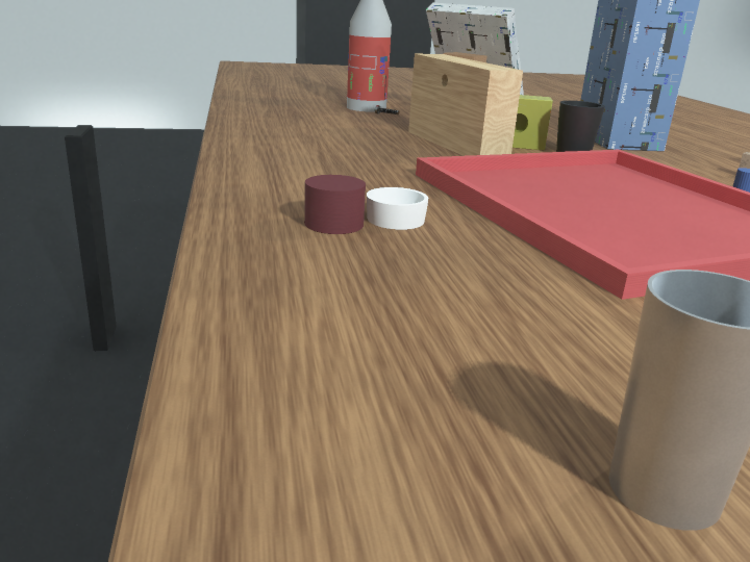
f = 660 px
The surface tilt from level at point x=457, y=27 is 61 degrees.
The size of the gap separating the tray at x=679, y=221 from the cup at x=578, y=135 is 1.7 centimeters.
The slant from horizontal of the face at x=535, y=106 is 90 degrees.
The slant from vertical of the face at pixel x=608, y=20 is 0 degrees.
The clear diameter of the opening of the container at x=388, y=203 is 4.0 centimeters.
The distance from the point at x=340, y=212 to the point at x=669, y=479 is 28.8 centimeters.
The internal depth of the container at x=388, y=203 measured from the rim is 1.4 centimeters.
